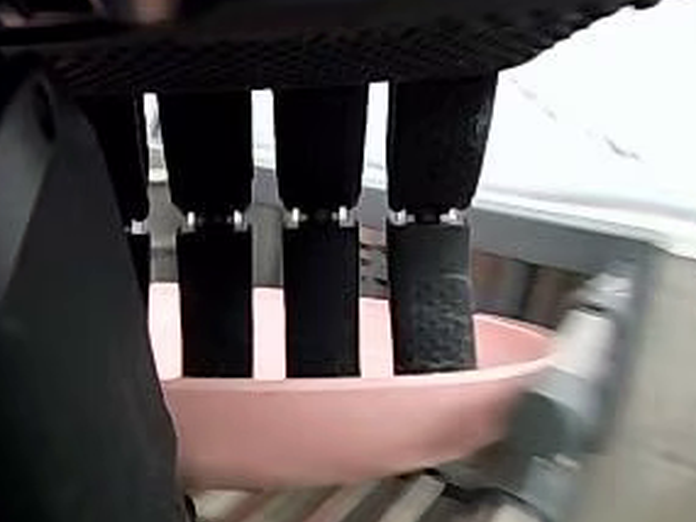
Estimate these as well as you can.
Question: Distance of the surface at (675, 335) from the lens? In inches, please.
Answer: roughly 11.7 inches

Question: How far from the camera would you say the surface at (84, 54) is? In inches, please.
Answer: roughly 2.6 inches

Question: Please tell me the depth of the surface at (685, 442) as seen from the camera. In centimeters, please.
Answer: roughly 29.7 centimeters

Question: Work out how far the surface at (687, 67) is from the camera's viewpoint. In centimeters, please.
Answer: roughly 42.7 centimeters

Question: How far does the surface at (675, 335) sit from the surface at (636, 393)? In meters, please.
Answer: roughly 0.026 meters

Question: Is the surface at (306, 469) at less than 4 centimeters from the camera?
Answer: nope

